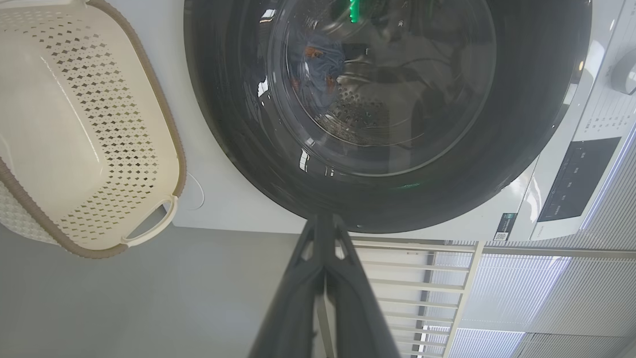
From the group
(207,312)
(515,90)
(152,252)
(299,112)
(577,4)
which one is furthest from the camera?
(207,312)

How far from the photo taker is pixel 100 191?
451 millimetres

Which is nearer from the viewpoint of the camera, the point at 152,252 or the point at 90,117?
the point at 90,117

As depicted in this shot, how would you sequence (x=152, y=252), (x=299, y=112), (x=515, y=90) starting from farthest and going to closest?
(x=152, y=252), (x=299, y=112), (x=515, y=90)

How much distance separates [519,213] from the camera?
1.368 feet

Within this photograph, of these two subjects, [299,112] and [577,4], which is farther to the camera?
[299,112]

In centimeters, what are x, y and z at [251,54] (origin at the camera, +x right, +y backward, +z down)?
(-8.6, -36.2, -16.1)

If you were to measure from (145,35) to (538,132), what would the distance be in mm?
527

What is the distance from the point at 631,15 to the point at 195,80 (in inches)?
20.15

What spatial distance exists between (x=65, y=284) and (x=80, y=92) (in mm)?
282

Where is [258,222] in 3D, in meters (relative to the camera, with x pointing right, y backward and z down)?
(-0.114, -0.548, 0.086)

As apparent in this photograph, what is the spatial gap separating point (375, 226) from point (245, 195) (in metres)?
0.24

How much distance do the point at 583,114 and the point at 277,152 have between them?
405 millimetres

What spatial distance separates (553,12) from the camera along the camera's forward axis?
0.26 meters

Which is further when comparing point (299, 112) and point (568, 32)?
point (299, 112)

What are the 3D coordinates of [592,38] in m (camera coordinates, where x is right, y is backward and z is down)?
(0.304, -0.278, -0.156)

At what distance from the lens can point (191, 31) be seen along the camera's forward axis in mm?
341

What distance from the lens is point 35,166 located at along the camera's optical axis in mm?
376

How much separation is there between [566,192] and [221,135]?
51.6 cm

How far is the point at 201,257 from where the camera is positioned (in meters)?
0.74

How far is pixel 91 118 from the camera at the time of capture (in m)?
0.44

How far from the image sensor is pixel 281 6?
0.35 m

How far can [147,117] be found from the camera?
17.28 inches
